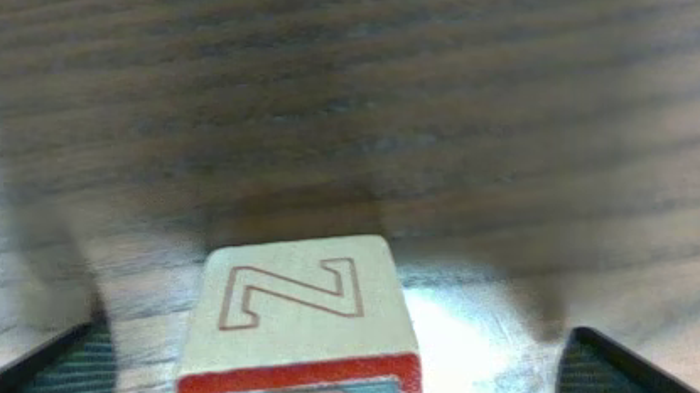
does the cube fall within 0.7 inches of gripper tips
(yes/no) No.
